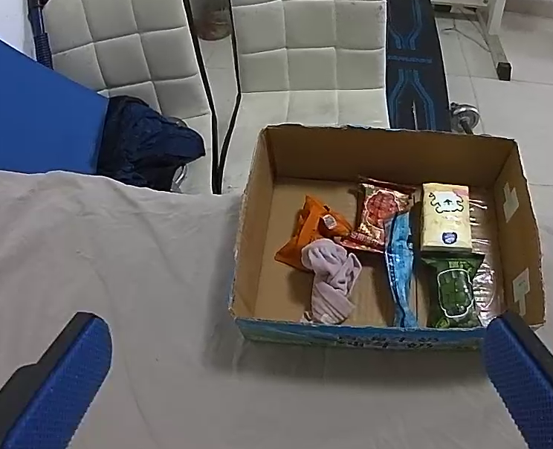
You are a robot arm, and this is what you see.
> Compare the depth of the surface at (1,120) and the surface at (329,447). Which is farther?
surface at (1,120)
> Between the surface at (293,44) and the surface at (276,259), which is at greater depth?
surface at (293,44)
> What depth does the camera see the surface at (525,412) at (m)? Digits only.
0.085
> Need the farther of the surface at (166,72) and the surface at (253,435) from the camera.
surface at (166,72)
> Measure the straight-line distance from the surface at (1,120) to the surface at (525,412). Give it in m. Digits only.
0.948
